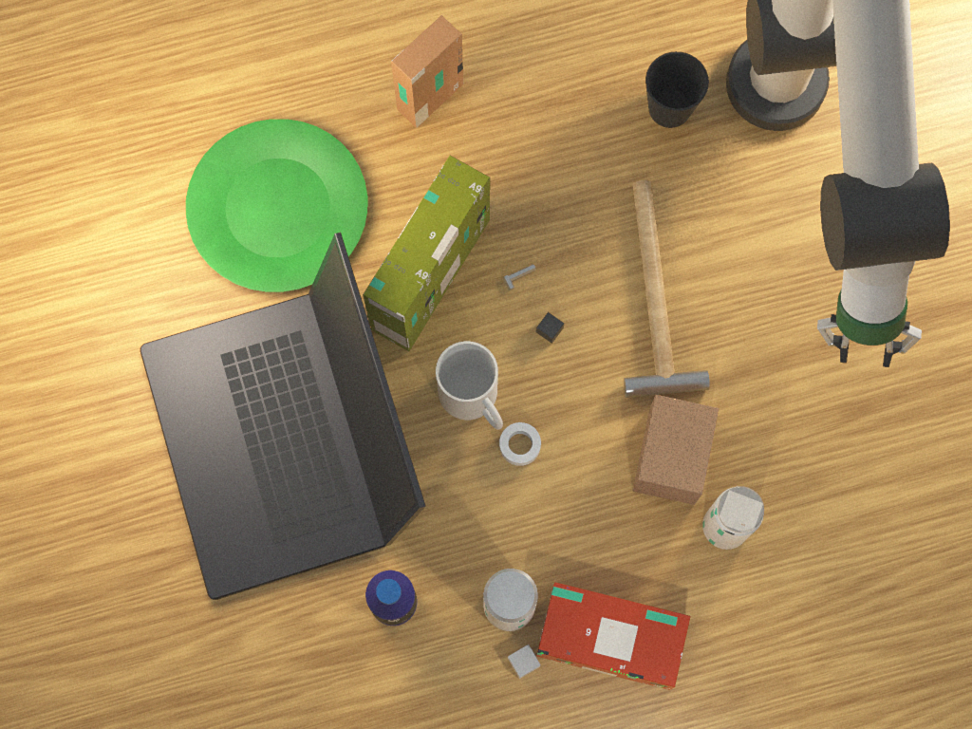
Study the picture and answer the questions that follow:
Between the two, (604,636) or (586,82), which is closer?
(604,636)

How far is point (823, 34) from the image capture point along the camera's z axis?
2.229m

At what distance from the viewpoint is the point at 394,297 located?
2.203 meters

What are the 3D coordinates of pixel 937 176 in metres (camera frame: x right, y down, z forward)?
(0.481, -0.201, 1.893)

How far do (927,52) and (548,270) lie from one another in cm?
61.6

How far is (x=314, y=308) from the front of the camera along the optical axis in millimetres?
2357

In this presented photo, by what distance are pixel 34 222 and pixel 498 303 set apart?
2.095 ft

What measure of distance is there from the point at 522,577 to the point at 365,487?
0.263 metres

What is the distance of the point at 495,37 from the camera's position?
2.473m

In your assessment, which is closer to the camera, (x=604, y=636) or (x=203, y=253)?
(x=604, y=636)

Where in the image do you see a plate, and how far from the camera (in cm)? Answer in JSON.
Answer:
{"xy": [274, 203], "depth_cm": 241.1}

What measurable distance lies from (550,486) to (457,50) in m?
0.583

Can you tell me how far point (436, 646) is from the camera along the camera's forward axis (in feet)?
7.460

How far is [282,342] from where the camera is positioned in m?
2.355

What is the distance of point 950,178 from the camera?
242.4cm

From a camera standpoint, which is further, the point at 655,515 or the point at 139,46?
the point at 139,46

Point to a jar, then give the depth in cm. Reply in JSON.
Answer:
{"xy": [733, 517], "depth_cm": 216.7}

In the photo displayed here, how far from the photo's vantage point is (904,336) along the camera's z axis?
237.2cm

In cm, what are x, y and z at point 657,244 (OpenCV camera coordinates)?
(22.9, -16.1, 238.0)
